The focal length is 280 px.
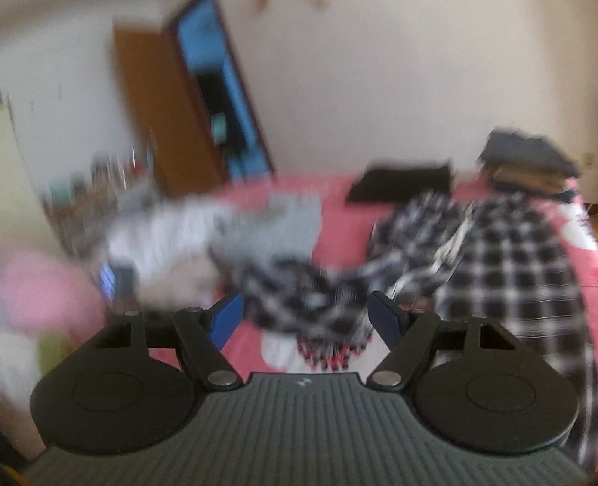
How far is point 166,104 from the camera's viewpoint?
1.974 m

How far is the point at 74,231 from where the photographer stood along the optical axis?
1.337 m

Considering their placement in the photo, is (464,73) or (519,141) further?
(464,73)

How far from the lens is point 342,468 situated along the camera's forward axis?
0.034m

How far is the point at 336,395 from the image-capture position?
0.052 m

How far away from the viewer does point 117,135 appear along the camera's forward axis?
182.9cm

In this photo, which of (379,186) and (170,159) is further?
(170,159)

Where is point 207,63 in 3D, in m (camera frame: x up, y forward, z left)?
(1.565, 2.055, 0.875)

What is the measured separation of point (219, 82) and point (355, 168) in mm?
1433

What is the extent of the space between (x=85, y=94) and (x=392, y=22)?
2.303 metres

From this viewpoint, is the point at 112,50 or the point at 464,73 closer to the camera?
the point at 464,73

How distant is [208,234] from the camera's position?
0.559m

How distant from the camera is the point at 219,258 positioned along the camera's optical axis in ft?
1.713

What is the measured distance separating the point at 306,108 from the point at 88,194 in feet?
5.486

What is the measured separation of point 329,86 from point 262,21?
74.1 cm

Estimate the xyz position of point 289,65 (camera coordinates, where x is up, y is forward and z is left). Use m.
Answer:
(1.223, 1.714, 0.105)

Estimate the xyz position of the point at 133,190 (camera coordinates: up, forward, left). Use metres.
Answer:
(0.330, 1.690, 1.207)

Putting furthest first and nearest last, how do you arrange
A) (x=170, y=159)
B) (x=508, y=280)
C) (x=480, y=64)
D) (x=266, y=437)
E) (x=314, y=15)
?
(x=170, y=159) → (x=314, y=15) → (x=480, y=64) → (x=508, y=280) → (x=266, y=437)

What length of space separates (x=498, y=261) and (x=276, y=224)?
1.384 feet

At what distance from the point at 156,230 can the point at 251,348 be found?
0.357m

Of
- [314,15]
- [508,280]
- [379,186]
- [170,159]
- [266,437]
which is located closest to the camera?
[266,437]

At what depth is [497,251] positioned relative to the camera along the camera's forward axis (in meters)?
0.395

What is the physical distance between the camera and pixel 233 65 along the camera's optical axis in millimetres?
1932
